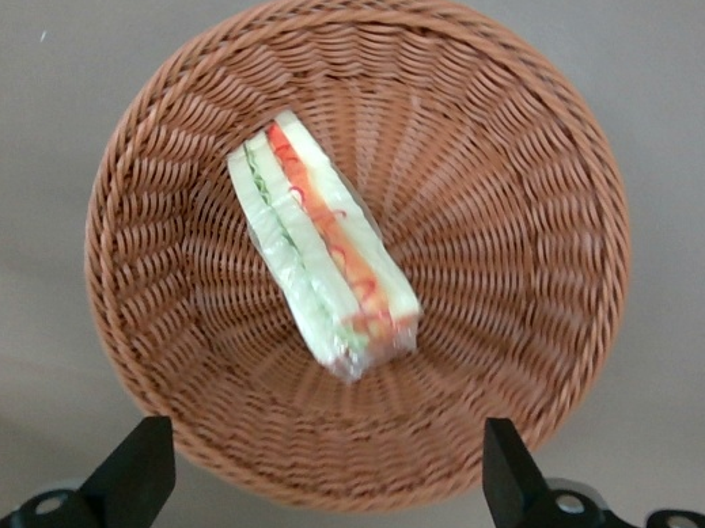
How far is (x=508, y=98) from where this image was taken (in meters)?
0.275

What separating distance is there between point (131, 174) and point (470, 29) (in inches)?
7.40

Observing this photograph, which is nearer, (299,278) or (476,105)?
(299,278)

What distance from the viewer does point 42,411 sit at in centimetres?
37.3

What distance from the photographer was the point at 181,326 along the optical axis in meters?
0.330

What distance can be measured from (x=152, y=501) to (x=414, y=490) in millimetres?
212

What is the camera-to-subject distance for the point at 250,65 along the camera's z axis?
27.2 cm

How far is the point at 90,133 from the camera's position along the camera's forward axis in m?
0.325

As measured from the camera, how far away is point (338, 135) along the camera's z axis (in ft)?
1.007

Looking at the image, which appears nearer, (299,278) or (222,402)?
(299,278)

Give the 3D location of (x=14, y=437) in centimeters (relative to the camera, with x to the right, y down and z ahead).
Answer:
(-23.7, 12.2, 37.8)

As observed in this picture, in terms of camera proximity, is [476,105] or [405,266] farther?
[405,266]

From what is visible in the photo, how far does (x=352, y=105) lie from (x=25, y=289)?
0.245m

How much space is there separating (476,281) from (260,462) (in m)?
0.171

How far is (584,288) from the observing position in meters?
0.295

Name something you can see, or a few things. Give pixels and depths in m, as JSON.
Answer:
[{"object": "sandwich", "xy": [321, 250], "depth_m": 0.233}, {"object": "basket", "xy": [519, 196], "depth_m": 0.313}]

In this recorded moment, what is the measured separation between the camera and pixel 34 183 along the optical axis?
0.334m

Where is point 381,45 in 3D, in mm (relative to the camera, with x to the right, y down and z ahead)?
(15, -114, 273)
